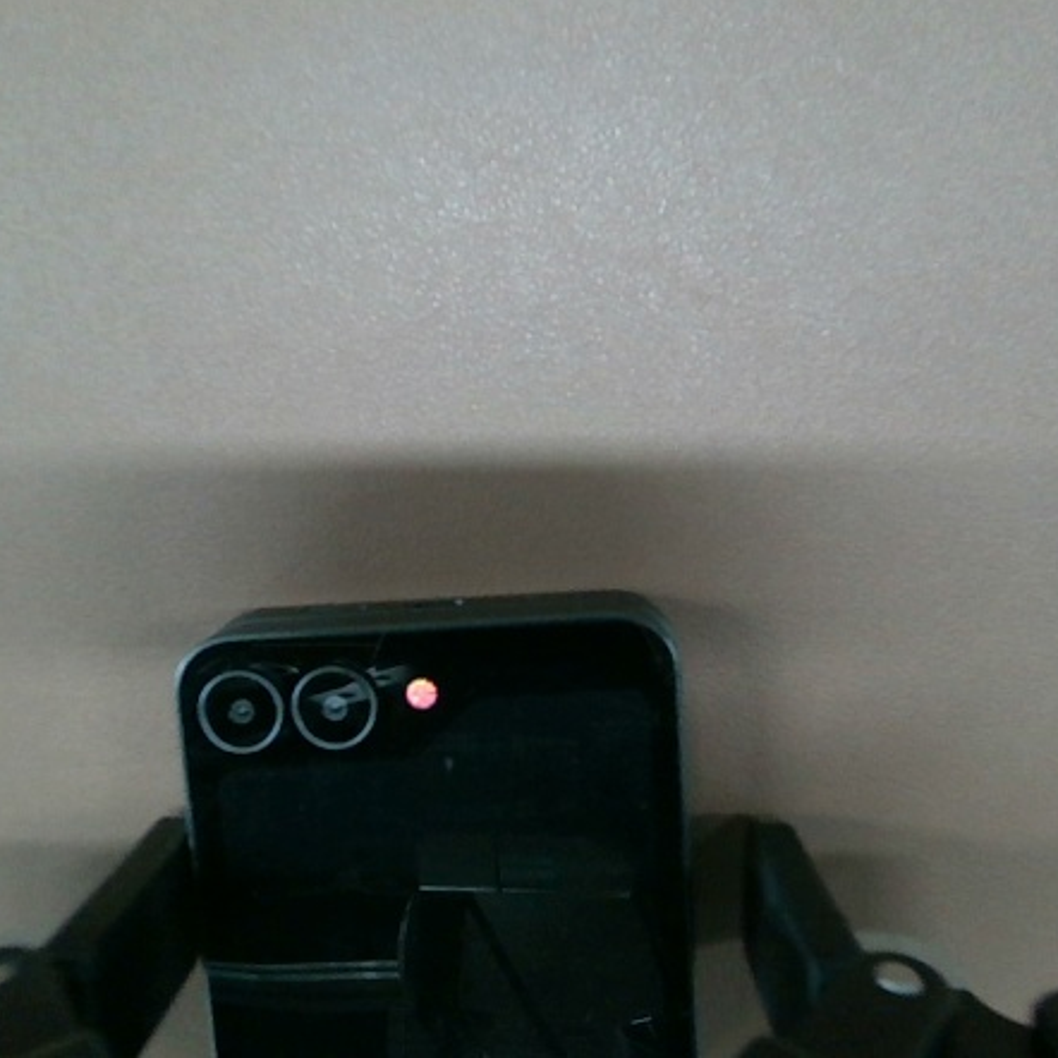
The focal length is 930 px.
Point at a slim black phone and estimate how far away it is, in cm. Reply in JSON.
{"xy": [441, 841], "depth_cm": 12.5}
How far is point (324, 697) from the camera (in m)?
0.124
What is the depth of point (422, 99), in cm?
13.0
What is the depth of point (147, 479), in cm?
13.8
